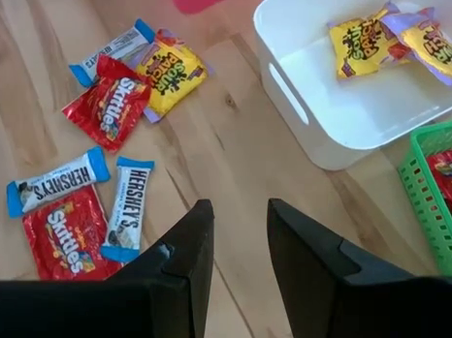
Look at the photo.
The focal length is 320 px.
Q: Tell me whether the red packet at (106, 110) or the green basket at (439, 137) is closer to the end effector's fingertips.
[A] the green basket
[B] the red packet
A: [A] the green basket
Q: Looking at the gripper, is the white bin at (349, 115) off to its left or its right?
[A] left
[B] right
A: [B] right
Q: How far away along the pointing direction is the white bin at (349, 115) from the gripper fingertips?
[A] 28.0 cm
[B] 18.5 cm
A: [B] 18.5 cm
